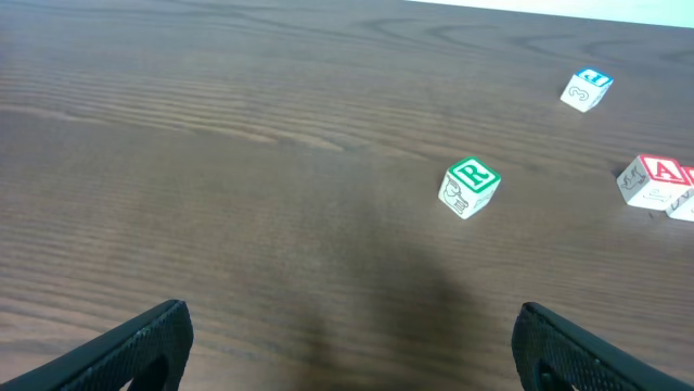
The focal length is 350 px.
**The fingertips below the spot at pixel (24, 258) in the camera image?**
Yes.

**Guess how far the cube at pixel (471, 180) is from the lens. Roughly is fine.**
10 inches.

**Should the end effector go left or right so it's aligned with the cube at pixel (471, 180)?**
Right.

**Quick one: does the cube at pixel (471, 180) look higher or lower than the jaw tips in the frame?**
Higher.

